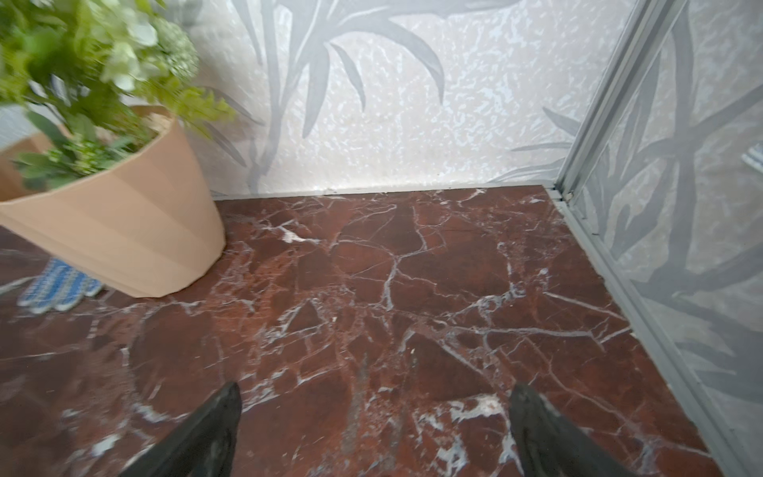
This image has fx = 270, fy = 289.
[INFO] the peach flower pot seen at x=124, y=231 L-R distance from jaws: 270 millimetres left.
[INFO] the peach flower pot seen at x=124, y=231 offset from fingertips along pointing direction: 196 millimetres.
